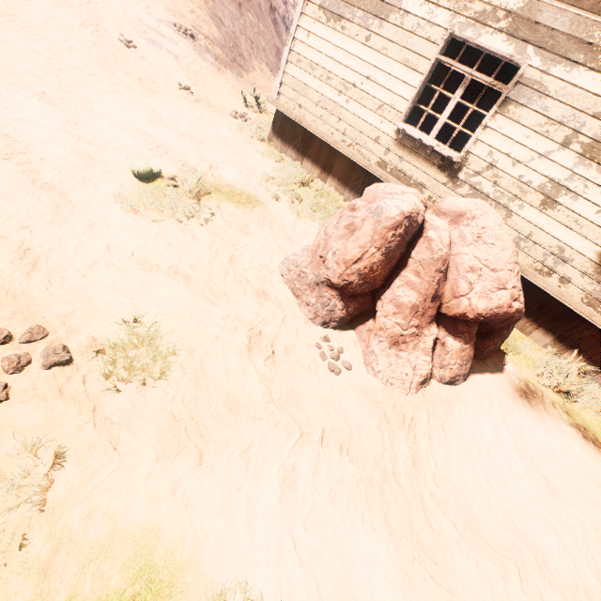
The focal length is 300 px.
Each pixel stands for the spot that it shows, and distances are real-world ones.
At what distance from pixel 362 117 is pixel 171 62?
23.2ft

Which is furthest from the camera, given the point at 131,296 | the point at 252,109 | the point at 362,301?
the point at 252,109

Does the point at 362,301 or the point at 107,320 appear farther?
the point at 362,301

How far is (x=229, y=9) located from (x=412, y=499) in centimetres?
1998

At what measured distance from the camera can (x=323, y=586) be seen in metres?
2.01

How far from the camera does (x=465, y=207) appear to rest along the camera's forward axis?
3906 millimetres

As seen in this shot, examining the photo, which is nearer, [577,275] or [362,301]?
[362,301]

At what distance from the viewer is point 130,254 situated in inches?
136

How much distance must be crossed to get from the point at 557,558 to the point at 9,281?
220 inches

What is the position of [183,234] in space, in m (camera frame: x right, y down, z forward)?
(-1.59, -0.90, 4.09)

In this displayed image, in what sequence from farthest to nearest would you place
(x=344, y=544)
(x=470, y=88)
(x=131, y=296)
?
1. (x=470, y=88)
2. (x=131, y=296)
3. (x=344, y=544)

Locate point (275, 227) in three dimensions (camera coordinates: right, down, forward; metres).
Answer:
(-0.43, -1.25, 5.15)

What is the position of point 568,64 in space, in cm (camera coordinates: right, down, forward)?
(381, -336, 427)

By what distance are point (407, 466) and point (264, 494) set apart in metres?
1.42

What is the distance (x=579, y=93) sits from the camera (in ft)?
14.1

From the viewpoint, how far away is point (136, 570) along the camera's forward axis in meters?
1.73

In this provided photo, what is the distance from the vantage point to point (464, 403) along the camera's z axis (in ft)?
12.5

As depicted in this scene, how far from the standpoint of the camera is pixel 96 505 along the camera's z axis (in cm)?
187

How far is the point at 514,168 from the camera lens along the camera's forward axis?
197 inches

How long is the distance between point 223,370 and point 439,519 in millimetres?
2321

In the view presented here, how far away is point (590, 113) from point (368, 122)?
3.48 meters

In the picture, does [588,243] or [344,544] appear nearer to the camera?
[344,544]

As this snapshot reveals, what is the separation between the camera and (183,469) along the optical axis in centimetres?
218
